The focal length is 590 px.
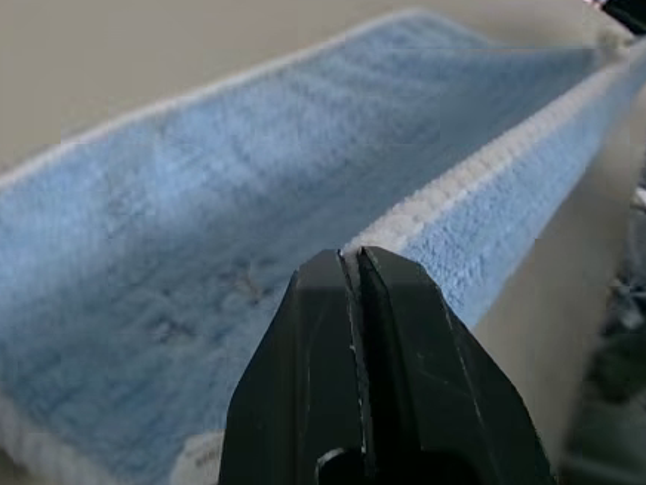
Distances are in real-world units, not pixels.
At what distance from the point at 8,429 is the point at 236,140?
0.498ft

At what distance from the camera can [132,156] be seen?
20.5 centimetres

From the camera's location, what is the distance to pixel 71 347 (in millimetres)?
149

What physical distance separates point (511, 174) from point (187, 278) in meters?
0.099

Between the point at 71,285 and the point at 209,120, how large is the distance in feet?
0.369

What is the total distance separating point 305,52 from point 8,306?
0.233 metres

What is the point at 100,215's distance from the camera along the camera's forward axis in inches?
7.22

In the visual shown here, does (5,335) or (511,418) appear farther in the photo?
(5,335)

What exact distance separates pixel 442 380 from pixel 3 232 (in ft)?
0.482

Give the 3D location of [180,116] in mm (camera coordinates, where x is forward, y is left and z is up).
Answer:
(247, 62, 55)

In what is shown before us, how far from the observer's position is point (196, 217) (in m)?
0.201

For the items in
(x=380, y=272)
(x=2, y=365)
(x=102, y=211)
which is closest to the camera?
(x=380, y=272)

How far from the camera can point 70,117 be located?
0.755 feet

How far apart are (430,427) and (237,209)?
162mm

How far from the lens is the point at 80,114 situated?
233mm

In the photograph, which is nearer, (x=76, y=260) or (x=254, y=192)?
(x=76, y=260)

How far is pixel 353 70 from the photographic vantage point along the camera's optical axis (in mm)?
336

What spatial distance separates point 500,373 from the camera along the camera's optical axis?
0.069 meters

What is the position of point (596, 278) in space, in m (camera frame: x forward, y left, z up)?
(0.346, -0.159, -0.020)

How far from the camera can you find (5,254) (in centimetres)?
16.1

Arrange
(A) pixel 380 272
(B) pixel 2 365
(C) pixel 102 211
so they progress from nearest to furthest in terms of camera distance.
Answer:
(A) pixel 380 272 < (B) pixel 2 365 < (C) pixel 102 211

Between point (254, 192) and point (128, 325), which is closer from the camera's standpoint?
point (128, 325)

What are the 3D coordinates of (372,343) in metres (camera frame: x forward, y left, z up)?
(0.076, -0.006, -0.013)
